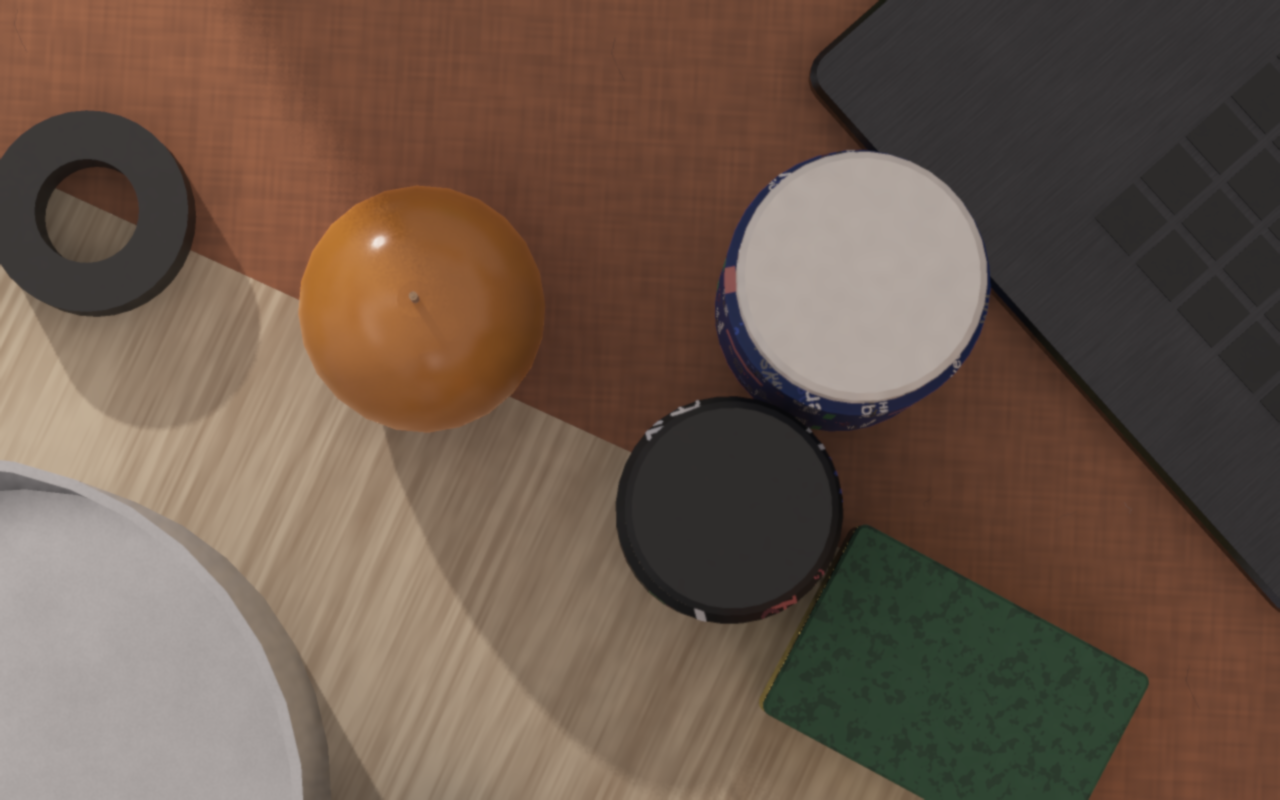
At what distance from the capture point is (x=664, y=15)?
3.306 ft

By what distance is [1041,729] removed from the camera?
95.9cm

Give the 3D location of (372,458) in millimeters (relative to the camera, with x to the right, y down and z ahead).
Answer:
(-83, 18, 998)

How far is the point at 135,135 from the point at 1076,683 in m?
0.331

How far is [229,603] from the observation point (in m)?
0.880

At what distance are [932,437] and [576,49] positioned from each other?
0.165 metres

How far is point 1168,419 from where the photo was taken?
98.9cm

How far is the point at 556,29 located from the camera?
3.304 feet

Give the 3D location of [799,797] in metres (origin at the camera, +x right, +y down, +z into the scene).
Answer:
(0.049, 0.123, 0.993)

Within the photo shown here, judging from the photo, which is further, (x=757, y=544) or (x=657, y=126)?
(x=657, y=126)

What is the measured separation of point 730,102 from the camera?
1006 millimetres

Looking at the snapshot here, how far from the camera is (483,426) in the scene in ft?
3.277

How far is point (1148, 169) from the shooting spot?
993 millimetres

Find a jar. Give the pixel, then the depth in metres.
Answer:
(729,510), 0.899 metres

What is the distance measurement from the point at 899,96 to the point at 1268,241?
122 mm
